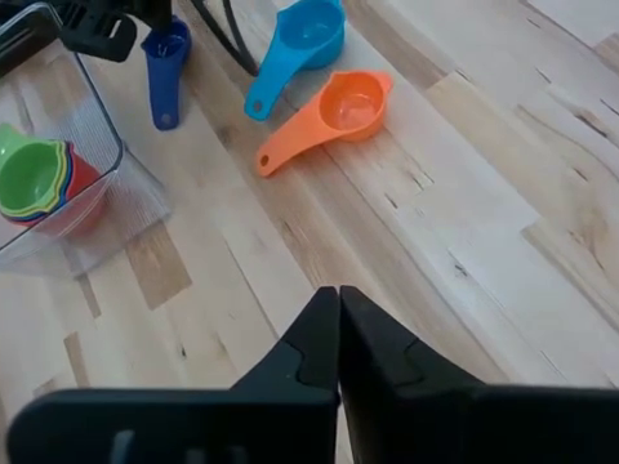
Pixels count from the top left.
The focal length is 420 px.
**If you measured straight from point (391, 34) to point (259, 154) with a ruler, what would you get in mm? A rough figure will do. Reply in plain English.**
It comes to 176 mm.

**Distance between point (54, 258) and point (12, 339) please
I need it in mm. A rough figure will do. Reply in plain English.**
Best guess: 87 mm.

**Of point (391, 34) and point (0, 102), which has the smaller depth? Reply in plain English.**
That's point (391, 34).

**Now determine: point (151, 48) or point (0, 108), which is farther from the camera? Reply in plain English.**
Looks like point (0, 108).

